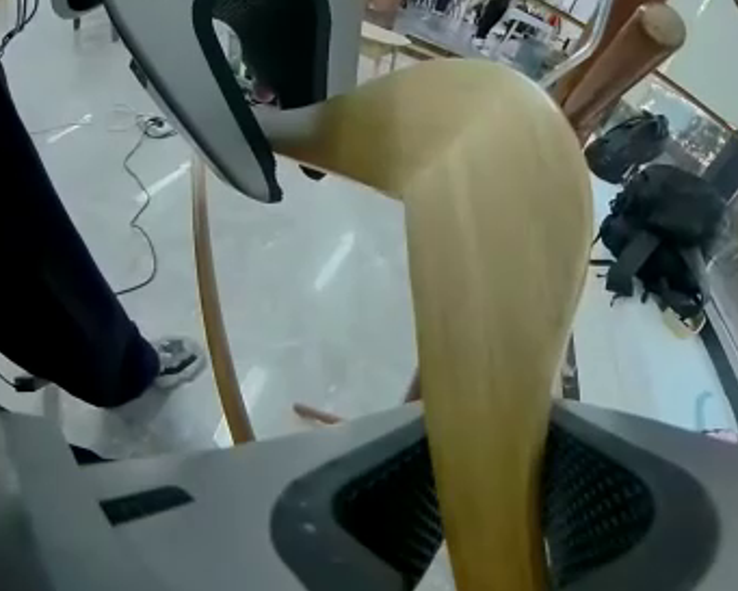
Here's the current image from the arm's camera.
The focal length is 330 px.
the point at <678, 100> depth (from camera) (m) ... 0.888
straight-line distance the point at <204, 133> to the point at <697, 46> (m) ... 1.825
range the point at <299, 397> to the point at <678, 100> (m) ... 1.984
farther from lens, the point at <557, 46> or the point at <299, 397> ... point at <557, 46>
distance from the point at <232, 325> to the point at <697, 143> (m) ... 1.845
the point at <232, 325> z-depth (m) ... 0.941
